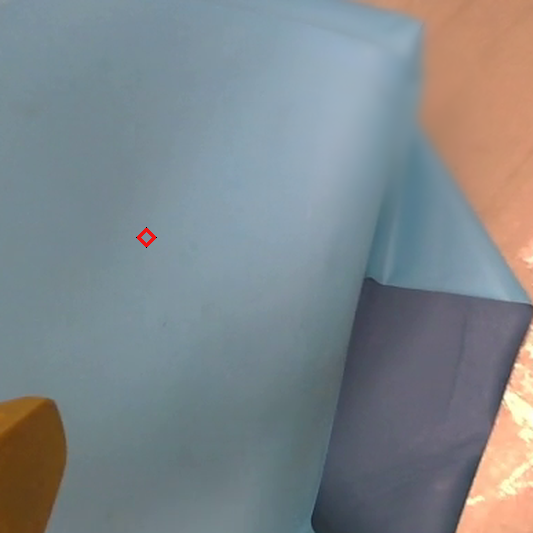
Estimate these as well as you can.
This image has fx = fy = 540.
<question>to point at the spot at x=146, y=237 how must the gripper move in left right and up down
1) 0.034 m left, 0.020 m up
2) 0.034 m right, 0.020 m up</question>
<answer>1</answer>
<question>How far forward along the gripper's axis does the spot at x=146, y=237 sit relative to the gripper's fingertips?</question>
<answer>0.029 m</answer>
